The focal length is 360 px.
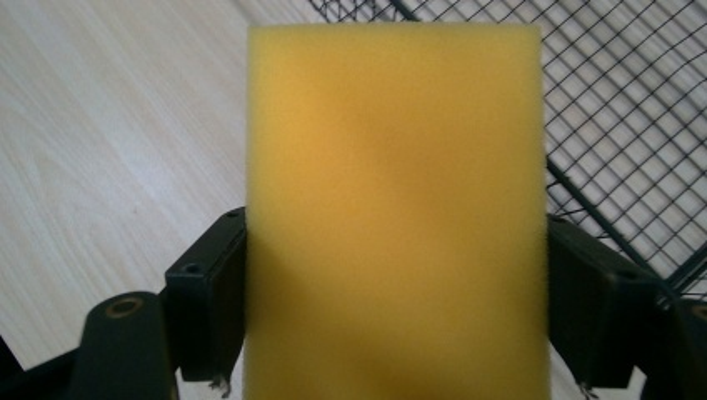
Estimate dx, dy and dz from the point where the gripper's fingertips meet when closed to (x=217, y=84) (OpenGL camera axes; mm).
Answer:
(-90, 76, -106)

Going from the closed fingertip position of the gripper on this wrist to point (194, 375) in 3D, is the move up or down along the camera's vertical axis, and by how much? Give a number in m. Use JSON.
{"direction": "down", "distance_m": 0.027}

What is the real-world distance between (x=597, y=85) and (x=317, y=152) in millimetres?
211

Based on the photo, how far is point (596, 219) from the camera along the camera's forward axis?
19.8 centimetres

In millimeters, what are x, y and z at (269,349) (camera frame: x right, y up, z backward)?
(-18, -33, -79)

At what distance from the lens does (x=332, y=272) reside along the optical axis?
3.01 inches

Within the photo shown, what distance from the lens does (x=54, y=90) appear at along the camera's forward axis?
0.22m

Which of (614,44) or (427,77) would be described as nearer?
(427,77)

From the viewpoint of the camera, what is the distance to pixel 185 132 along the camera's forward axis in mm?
214

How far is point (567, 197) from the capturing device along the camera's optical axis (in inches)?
7.92

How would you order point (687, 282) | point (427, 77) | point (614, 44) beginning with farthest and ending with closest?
1. point (614, 44)
2. point (687, 282)
3. point (427, 77)

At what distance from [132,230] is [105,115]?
7.3 centimetres

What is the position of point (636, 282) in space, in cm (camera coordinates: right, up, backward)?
(4.9, -1.4, -6.2)

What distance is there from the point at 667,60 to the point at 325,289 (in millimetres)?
257

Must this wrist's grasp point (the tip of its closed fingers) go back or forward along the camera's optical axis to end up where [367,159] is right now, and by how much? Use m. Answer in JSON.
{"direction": "back", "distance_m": 0.036}

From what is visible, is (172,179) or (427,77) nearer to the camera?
(427,77)

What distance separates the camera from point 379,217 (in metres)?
0.08

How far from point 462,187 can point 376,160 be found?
0.02 meters

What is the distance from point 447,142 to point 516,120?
0.62 inches

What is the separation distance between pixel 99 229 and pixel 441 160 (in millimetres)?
211

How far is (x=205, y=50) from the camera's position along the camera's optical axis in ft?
0.73

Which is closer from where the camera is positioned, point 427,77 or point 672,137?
point 427,77

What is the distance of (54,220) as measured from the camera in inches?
8.19

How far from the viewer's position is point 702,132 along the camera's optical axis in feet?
0.68

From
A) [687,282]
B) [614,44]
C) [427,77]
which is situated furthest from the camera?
[614,44]

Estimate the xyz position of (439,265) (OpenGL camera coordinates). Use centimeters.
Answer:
(1.8, -1.4, -7.6)

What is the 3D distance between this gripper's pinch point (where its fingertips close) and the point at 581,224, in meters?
0.15
